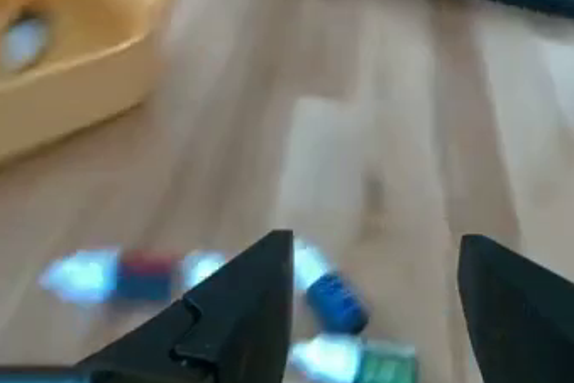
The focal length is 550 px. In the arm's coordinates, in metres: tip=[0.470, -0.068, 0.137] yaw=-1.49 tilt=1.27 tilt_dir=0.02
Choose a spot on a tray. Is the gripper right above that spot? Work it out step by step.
Tray: at (48, 78)
Spot straight below the gripper: below the image
Gap right in the image: about -0.127 m
Gap up in the image: about 0.137 m
Image right, in the arm's axes = (cos(yaw), sin(yaw)) = (cos(-1.49), sin(-1.49)) = (0.081, -0.997)
Image up, in the arm's axes = (-sin(yaw), cos(yaw)) = (0.997, 0.081)
Move = gap right * image right + gap up * image up = -0.127 * (0.081, -0.997) + 0.137 * (0.997, 0.081) = (0.126, 0.138) m
Target = tip + move = (0.470, -0.068) + (0.126, 0.138) = (0.596, 0.070) m
Length of the move = sqrt(0.126^2 + 0.138^2) = 0.187 m
Lined up (within 0.02 m)? 0.187 >= 0.02, so no
